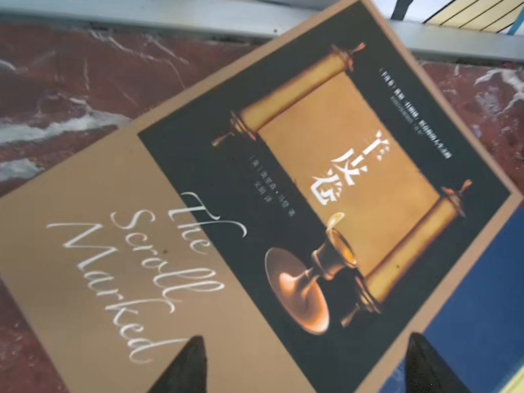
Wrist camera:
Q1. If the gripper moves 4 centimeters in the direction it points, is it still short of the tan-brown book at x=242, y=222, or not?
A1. yes

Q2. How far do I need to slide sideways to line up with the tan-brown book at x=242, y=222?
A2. left by 0.027 meters

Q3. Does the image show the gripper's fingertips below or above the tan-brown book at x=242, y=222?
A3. below

